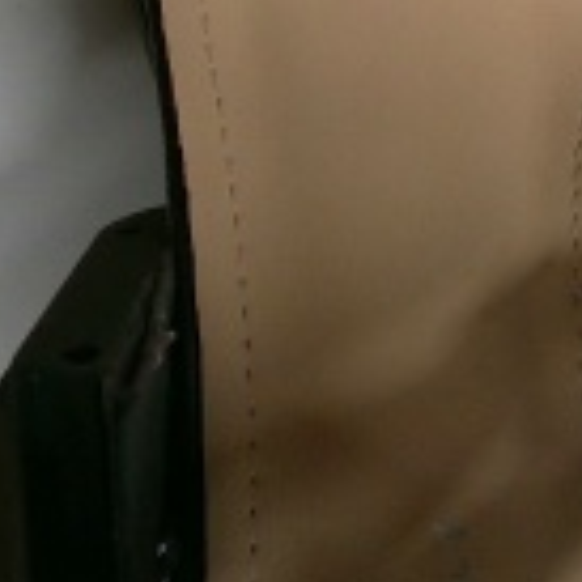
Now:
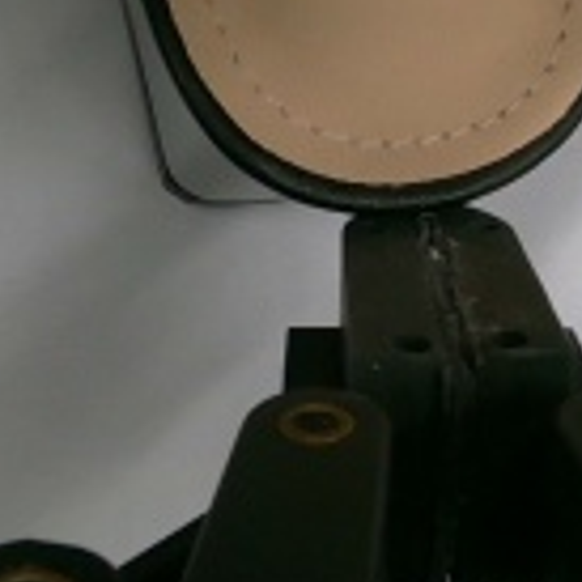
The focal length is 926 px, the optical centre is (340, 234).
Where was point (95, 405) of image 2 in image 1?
out of view
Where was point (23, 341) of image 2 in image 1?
out of view
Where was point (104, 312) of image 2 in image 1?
out of view
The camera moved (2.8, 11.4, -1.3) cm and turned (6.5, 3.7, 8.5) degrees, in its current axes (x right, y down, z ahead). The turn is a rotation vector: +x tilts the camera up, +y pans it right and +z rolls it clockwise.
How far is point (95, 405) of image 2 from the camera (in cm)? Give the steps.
Match in image 1: out of view, so can't triangulate
Depth: about 14.5 cm
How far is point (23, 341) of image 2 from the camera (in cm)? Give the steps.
Match in image 1: out of view, so can't triangulate
Depth: about 14.3 cm
